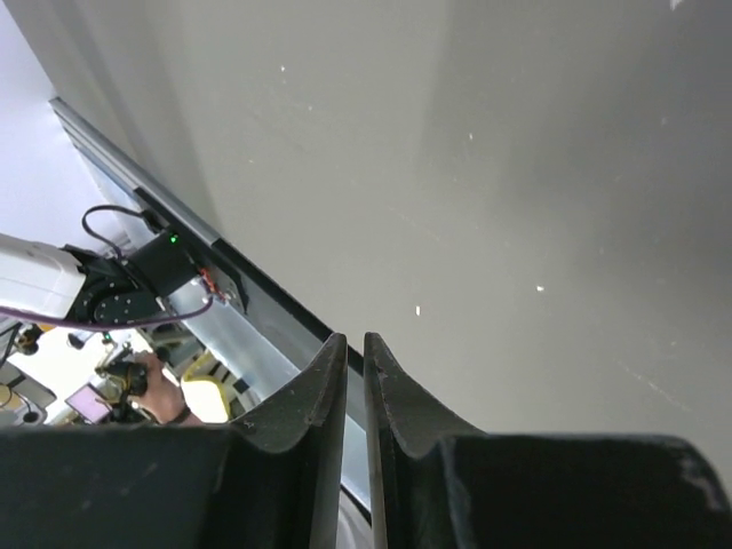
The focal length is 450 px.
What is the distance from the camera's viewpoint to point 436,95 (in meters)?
0.15

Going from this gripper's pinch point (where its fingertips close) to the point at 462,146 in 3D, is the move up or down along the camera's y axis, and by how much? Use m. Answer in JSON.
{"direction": "up", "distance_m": 0.067}

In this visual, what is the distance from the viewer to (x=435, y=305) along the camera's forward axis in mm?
241

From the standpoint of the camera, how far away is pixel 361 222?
23.9cm

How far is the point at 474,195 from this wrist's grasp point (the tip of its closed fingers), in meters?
0.07

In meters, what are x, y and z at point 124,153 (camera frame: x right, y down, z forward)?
(-0.282, -0.145, 0.518)

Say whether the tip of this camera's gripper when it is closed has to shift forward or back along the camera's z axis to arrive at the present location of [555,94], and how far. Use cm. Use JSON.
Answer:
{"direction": "back", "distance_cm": 2.4}

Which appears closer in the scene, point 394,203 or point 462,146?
point 462,146

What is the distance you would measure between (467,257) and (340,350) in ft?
0.31

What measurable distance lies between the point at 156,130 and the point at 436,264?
11.54 inches

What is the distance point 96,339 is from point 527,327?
3235 millimetres

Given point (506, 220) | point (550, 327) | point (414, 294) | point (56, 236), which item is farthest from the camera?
point (56, 236)

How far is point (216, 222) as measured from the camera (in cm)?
42.0

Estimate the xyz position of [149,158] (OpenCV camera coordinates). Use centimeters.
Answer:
(-21.6, -12.0, 44.4)

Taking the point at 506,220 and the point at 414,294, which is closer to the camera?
the point at 506,220

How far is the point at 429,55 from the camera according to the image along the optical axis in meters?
0.15

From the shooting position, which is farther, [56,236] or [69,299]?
[56,236]

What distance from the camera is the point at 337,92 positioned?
0.19m

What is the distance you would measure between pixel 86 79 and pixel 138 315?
0.787 feet

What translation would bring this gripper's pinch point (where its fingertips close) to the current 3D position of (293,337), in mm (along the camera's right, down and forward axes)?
(-72, 42, 317)

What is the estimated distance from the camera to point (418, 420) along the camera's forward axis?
3.05 inches

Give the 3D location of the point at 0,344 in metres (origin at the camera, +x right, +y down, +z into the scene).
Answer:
(-0.594, 0.108, 0.720)

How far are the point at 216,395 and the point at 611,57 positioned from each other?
2.67m

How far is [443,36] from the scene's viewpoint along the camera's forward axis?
0.14 metres

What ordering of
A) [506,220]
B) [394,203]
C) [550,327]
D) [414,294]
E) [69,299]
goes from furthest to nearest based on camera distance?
[69,299]
[414,294]
[394,203]
[550,327]
[506,220]

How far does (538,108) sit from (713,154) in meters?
0.05

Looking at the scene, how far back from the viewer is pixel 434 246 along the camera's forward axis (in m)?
0.21
